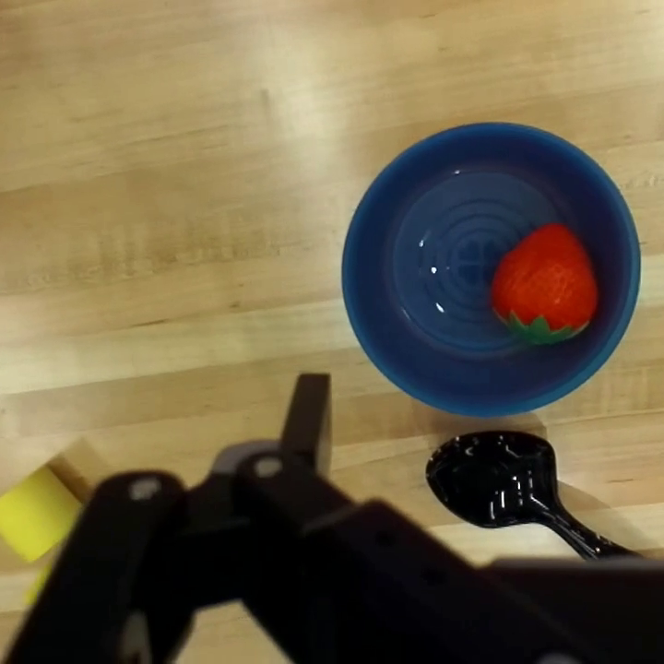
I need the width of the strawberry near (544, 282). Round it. 4 cm
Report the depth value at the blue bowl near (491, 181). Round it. 30 cm
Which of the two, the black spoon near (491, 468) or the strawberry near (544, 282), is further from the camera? the black spoon
